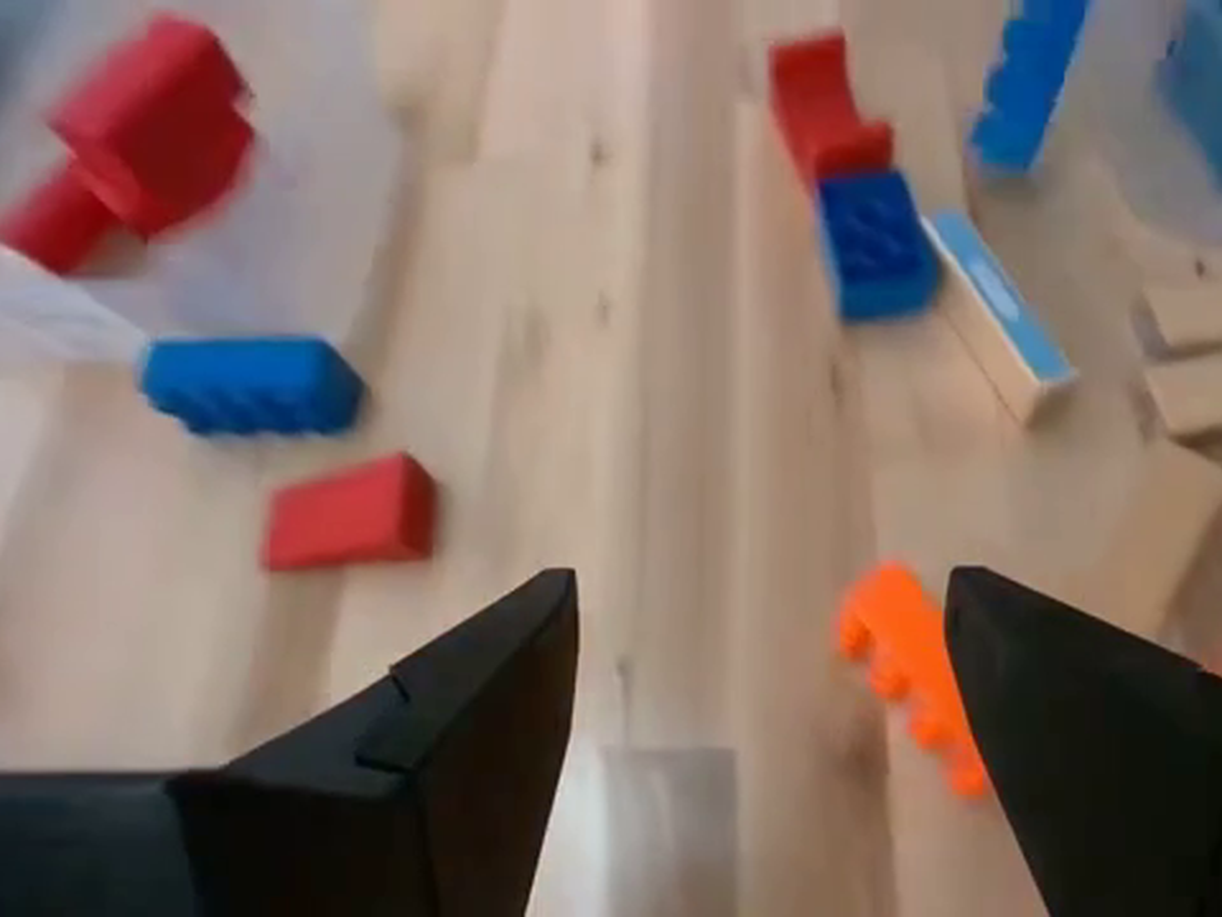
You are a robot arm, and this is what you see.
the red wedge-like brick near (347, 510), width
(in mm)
32 mm.
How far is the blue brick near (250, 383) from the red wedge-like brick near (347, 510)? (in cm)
5.6 cm.
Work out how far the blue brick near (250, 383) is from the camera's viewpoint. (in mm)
274 mm.
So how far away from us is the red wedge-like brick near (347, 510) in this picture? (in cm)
26.7 cm.
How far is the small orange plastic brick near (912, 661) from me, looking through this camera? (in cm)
21.6 cm.
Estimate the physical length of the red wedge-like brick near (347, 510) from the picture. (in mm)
59 mm.
